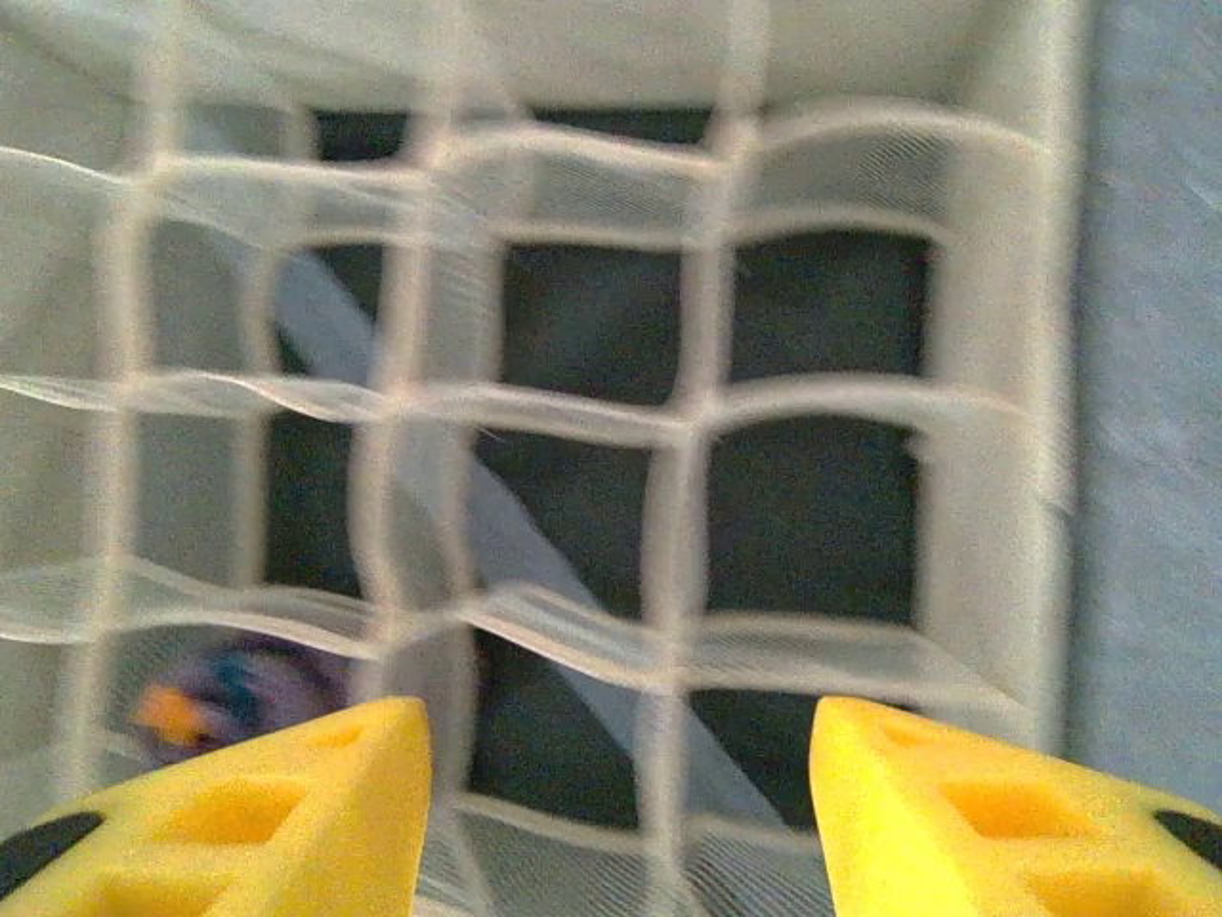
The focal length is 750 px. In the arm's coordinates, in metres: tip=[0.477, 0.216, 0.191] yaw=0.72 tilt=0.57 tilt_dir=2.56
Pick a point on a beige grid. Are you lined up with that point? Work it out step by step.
Beige grid: pixel (621, 736)
Where the gripper would land: (701, 596)
Offset right in the picture ≈ -0.029 m
Offset up in the picture ≈ -0.049 m
Picture right, in the arm's axes = (cos(yaw), sin(yaw)) = (cos(0.72), sin(0.72)) = (0.752, 0.659)
Picture up, in the arm's axes = (-sin(yaw), cos(yaw)) = (-0.659, 0.752)
Move = offset right × picture right + offset up × picture up = -0.029 × (0.752, 0.659) + (-0.049) × (-0.659, 0.752) = (0.010, -0.056) m
Target = tip + move = (0.477, 0.216) + (0.010, -0.056) = (0.487, 0.160) m
Length of the move = √(0.010² + (-0.056)²) = 0.057 m
Lined up (within 0.02 m)? 0.057 ≥ 0.02, so no
